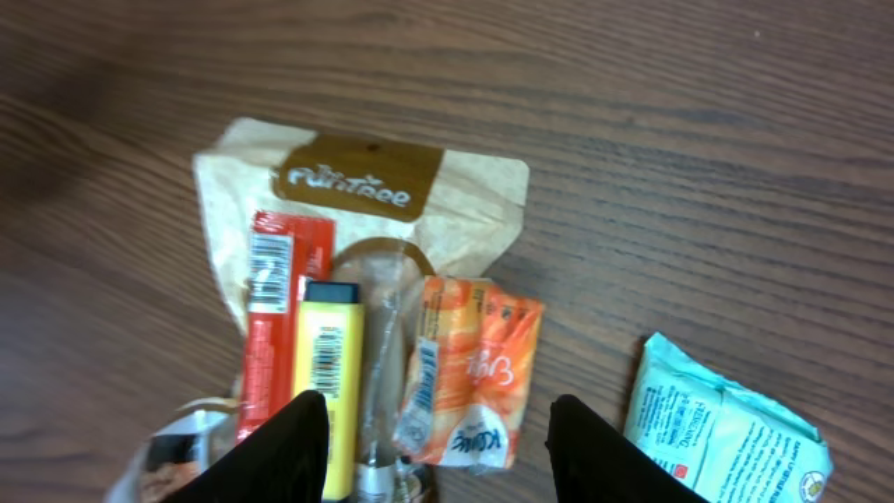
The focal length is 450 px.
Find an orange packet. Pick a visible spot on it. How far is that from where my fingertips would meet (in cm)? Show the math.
Where the fingertips would meet: at (442, 416), depth: about 9.5 cm
Orange packet: at (479, 323), depth: about 18.1 cm
Forward = object depth - fingertip depth = 18.1 - 9.5 = 8.6 cm
Right of the fingertips: about 1.5 cm
Down from the fingertips: about -0.5 cm
Straight-line distance = sqrt(forward^2 + right^2 + down^2) = sqrt(8.6^2 + 1.5^2 + (-0.5)^2) = 8.7 cm
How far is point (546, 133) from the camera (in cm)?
23.3
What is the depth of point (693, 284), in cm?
21.3
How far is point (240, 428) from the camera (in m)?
0.183
